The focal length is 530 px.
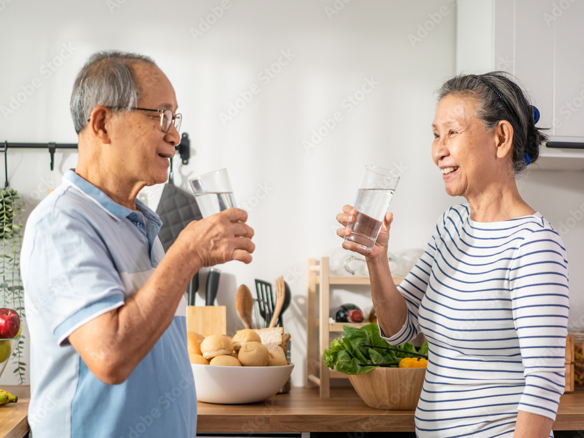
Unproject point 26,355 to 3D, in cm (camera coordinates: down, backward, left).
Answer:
(50, -195, 97)

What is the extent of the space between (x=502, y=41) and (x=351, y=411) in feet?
4.41

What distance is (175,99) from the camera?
1027 mm

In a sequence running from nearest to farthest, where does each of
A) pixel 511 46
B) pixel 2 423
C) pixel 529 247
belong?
pixel 529 247 < pixel 2 423 < pixel 511 46

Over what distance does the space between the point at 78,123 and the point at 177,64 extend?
3.82 ft

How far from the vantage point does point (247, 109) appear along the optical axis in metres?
2.10

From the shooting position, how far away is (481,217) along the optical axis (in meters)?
1.22

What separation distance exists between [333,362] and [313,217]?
0.61 metres

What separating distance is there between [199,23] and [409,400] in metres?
1.57

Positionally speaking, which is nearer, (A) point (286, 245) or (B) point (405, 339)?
(B) point (405, 339)

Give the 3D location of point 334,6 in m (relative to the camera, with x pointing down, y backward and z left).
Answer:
(-0.85, -2.14, -0.17)

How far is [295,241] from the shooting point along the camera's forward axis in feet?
6.88

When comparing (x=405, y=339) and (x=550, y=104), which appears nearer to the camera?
(x=405, y=339)

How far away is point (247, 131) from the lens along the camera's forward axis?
6.89 ft

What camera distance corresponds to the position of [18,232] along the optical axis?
1958mm

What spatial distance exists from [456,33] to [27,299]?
1.92 m

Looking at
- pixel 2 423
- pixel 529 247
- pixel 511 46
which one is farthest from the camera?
pixel 511 46

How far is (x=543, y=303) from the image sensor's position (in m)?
1.01

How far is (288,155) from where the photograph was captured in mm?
2109

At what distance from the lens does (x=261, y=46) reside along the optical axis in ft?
6.91

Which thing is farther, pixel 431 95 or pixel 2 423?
pixel 431 95

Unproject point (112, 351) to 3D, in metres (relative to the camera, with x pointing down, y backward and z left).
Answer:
(0.19, -0.75, 0.25)

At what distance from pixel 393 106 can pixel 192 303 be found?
1.11 m
